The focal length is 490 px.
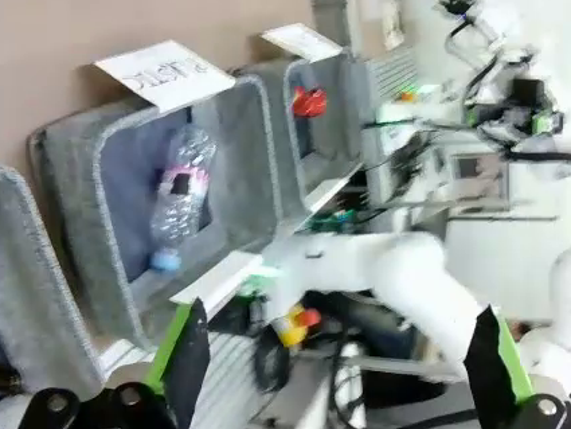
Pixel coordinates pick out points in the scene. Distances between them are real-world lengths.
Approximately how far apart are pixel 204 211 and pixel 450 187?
2.43 m

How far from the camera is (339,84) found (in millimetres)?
890

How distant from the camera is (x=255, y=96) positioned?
23.23 inches

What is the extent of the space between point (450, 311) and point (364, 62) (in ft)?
4.12

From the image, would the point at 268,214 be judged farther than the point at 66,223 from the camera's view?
Yes

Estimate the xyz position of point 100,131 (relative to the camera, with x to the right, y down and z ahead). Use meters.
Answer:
(-0.153, -0.067, 0.377)

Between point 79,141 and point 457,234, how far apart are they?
345.2 cm

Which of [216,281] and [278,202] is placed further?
[278,202]

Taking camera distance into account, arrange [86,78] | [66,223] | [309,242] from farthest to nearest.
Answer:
[309,242] → [86,78] → [66,223]

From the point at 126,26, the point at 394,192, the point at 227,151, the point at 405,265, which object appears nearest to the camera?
the point at 126,26

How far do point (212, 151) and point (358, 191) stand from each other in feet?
5.41

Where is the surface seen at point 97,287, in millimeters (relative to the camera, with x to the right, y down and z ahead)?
(-174, 68, 427)

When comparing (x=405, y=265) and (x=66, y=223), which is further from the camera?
(x=405, y=265)

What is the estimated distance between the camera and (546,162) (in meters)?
0.73

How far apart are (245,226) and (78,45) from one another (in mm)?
330

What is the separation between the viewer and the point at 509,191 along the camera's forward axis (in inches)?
104.09

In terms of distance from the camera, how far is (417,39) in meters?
2.84

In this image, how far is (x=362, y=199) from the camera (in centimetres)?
219.0

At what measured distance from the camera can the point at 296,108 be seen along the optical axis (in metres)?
0.84

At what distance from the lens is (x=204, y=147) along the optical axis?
576 millimetres

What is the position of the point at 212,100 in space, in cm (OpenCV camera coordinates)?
(-9.4, -14.7, 61.4)

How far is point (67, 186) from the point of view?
0.40 m

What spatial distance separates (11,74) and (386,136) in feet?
5.76
